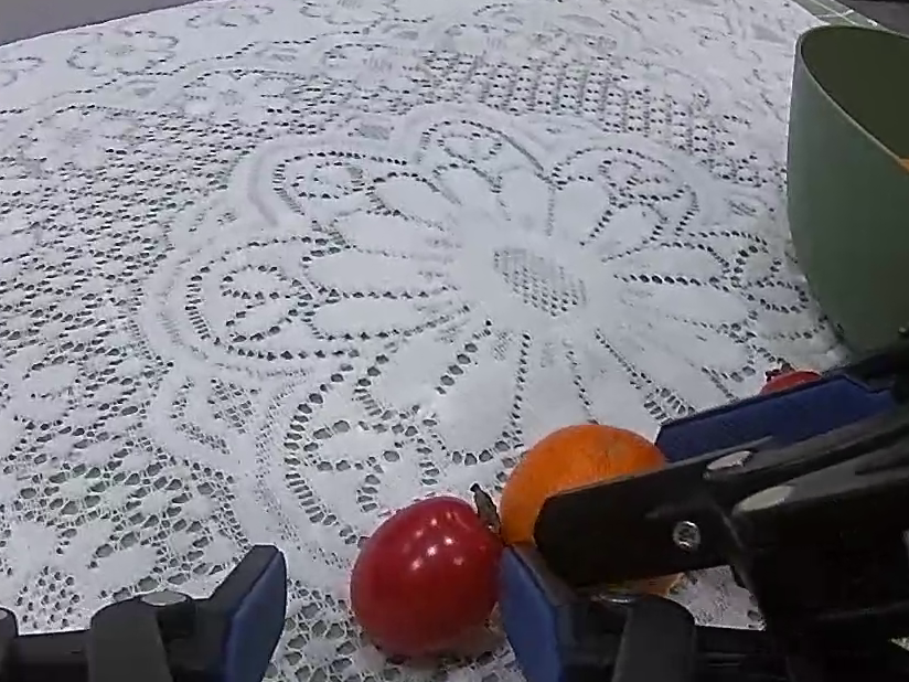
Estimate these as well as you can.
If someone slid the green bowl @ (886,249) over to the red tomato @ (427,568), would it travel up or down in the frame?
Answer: Down
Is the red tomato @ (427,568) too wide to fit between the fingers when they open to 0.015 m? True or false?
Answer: True
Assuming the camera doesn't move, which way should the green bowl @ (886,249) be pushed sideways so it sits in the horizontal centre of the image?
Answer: Left
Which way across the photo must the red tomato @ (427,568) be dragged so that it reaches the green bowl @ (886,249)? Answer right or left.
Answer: Right
